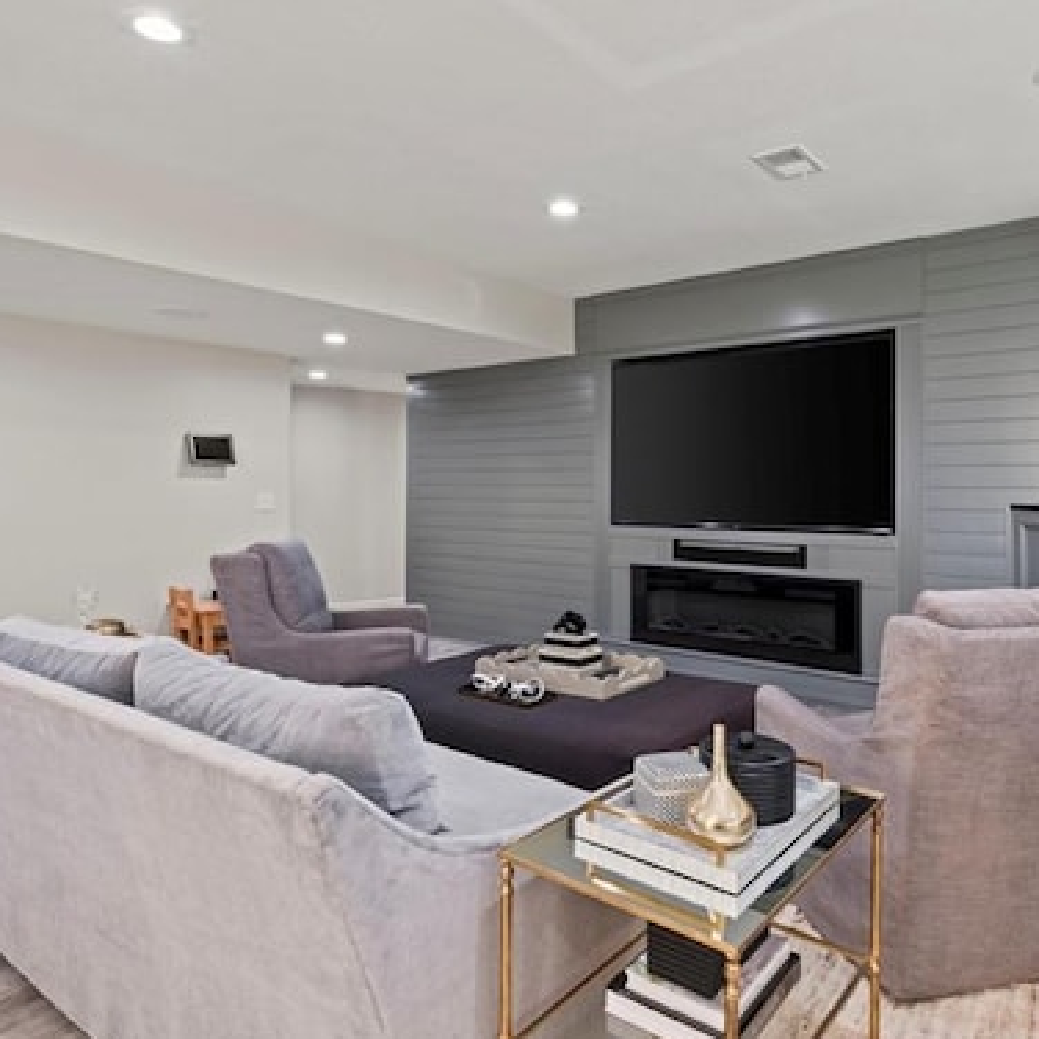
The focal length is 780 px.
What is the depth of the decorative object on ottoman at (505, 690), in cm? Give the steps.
Edges: (462, 688), (548, 694)
Physical size ≈ 33.0 cm
Apparent size = √((548 − 462)² + (694 − 688)²) = 86 px
Depth = focal length × physical size ÷ apparent size = 780 × 33.0 ÷ 86 = 299.3 cm
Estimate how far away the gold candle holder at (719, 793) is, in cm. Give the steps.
Edges: (712, 725), (749, 838)
Physical size ≈ 20.0 cm
Apparent size = √((749 − 712)² + (838 − 725)²) = 119 px
Depth = focal length × physical size ÷ apparent size = 780 × 20.0 ÷ 119 = 131.1 cm
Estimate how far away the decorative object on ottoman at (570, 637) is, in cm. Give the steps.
Edges: (535, 652), (605, 652)
Physical size ≈ 29.0 cm
Apparent size = 605 − 535 = 70 px
Depth = focal length × physical size ÷ apparent size = 780 × 29.0 ÷ 70 = 323.1 cm
